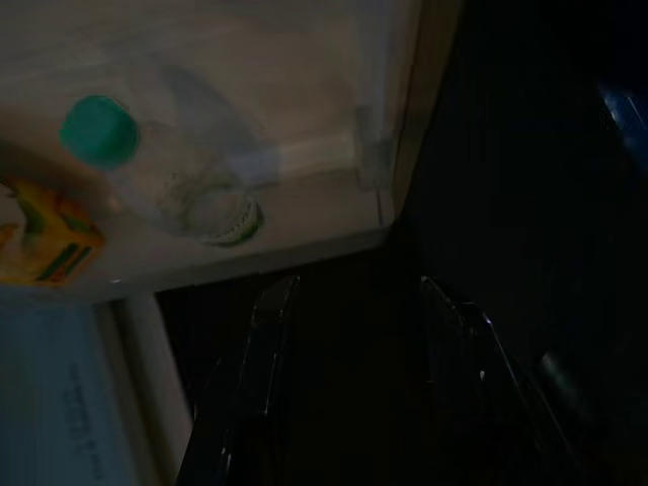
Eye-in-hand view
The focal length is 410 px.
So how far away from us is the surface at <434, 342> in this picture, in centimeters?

9.5cm

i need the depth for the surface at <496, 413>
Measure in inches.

2.7in

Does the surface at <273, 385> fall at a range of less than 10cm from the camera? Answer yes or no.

yes

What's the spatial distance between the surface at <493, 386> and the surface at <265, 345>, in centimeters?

4.0cm

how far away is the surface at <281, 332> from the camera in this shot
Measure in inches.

3.0in

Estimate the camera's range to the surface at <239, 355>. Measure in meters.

0.072m

